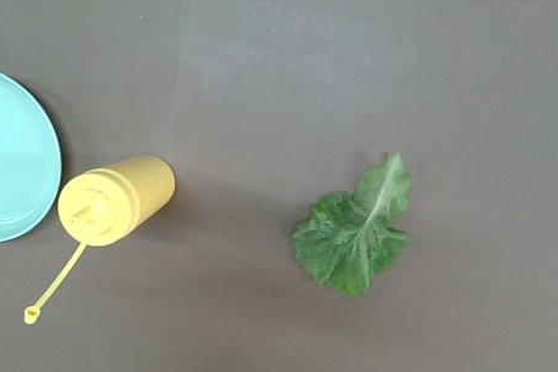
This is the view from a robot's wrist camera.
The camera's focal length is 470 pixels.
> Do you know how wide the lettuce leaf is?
10.3 cm
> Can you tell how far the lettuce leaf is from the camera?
53.4 cm
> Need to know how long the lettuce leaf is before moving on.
15.7 cm
